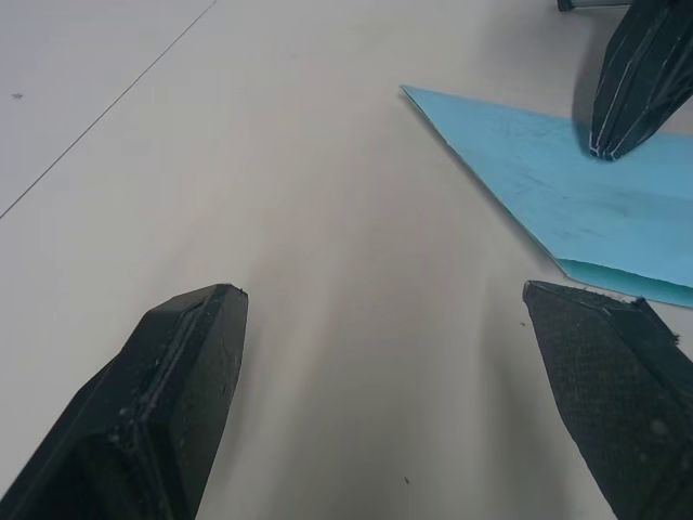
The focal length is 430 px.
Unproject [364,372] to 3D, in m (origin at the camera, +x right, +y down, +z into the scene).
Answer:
(0.005, 0.032, 0.123)

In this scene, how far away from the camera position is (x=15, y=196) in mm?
177

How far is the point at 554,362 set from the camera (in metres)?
0.087

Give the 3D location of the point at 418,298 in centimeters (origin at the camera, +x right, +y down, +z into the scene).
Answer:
(2.2, 1.2, 13.4)

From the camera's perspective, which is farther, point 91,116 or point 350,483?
point 91,116

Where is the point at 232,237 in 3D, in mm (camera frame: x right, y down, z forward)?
(-41, -8, 153)

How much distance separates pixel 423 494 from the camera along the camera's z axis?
104 millimetres

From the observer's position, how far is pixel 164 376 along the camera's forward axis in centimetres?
6.1

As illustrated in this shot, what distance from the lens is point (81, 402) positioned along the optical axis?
5.9 centimetres

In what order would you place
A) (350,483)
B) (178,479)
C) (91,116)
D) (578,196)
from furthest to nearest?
(91,116) → (578,196) → (350,483) → (178,479)

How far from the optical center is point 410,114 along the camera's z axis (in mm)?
184

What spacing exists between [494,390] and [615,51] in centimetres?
13.2

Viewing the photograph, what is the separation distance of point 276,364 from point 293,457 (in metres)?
0.027

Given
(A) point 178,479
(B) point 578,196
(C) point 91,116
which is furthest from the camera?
(C) point 91,116

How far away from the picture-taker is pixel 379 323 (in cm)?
13.1

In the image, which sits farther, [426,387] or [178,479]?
[426,387]

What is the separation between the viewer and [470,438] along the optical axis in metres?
0.110

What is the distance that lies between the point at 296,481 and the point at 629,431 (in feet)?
0.250

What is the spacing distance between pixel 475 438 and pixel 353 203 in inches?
3.50

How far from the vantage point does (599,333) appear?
71 millimetres

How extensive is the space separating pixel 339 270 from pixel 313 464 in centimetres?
6.0

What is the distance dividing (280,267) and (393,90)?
0.102m
